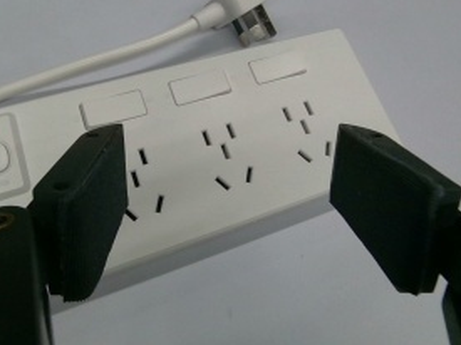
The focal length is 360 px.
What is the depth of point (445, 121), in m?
0.224
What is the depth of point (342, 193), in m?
0.099
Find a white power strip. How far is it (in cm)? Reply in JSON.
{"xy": [232, 118], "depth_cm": 17.9}
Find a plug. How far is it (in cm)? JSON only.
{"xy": [233, 9], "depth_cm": 19.6}
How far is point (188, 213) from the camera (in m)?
0.162
